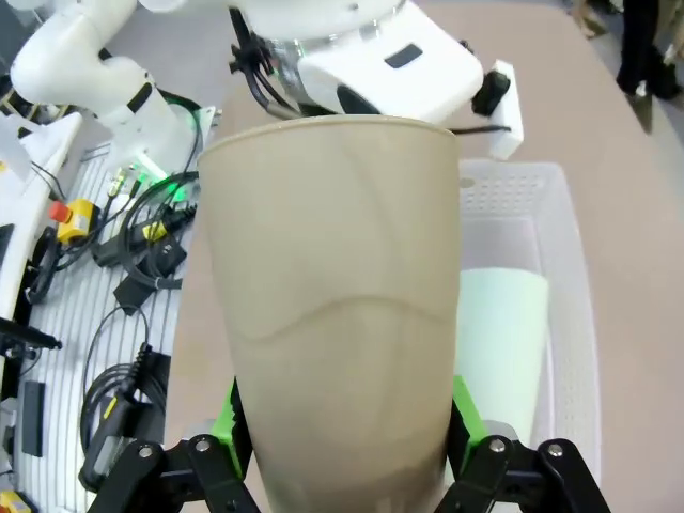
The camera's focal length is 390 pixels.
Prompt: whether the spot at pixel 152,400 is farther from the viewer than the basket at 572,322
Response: Yes

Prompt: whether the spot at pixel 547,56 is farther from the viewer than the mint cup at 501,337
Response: Yes

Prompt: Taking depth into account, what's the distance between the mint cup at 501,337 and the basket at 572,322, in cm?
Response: Approx. 8.6 centimetres

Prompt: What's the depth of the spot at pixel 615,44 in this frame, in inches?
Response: Approx. 59.5 inches

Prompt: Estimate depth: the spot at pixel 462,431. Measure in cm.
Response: Approx. 10.5 centimetres

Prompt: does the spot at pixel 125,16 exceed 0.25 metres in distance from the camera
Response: Yes

